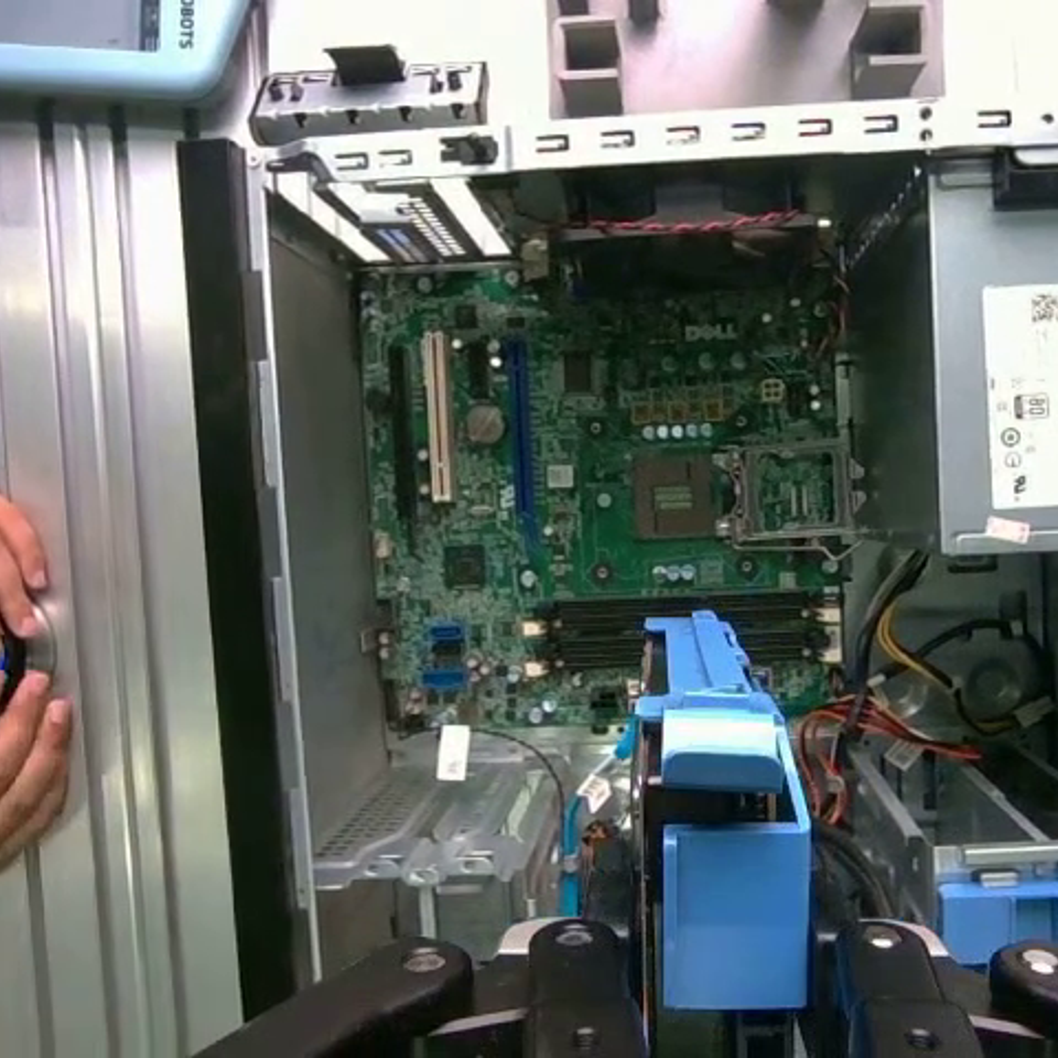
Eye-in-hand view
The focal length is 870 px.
Operator: Before I do anything, I need to know how wide the motherboard is. Give it in inches. No need to be exact.
Robot: roughly 10 in
Operator: What depth would a depth sensor at the camera report for the motherboard? Give it in inches. No need to be exact.
Robot: About 18 in.
